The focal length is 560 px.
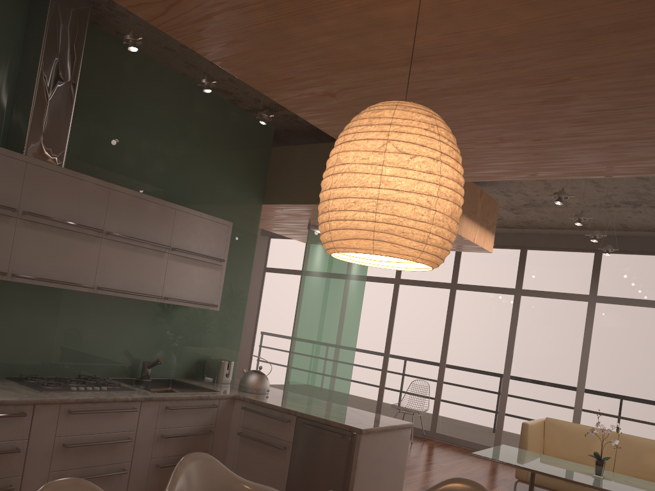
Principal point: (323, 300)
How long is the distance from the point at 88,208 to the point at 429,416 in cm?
665

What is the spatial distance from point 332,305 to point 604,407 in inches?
156

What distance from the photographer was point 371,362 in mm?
9678

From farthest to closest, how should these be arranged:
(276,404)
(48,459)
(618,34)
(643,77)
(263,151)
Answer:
1. (263,151)
2. (276,404)
3. (48,459)
4. (643,77)
5. (618,34)

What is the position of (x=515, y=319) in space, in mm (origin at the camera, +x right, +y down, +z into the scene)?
(2836, 291, 8347)

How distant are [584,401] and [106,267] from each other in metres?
6.53

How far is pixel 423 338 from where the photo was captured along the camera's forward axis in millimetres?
9181

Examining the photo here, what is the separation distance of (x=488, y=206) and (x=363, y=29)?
162 inches

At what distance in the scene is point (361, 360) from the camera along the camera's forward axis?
9.81 meters

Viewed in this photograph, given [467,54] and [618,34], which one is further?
[467,54]

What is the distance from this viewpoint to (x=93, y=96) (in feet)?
13.2

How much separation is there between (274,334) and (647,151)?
845 centimetres

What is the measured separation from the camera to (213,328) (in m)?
5.17

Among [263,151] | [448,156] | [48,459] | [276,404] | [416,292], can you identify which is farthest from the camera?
[416,292]

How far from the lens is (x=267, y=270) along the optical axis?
446 inches

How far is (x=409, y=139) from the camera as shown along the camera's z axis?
4.79 ft

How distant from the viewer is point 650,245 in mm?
7408

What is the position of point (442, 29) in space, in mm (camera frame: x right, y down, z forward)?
(476, -1083, 2258)

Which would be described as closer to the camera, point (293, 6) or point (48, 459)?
point (293, 6)

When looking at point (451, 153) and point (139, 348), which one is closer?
point (451, 153)

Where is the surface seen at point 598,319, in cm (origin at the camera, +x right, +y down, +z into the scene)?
(375, 27, 770)

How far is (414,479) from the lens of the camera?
6.25m

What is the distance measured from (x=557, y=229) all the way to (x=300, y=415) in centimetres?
570
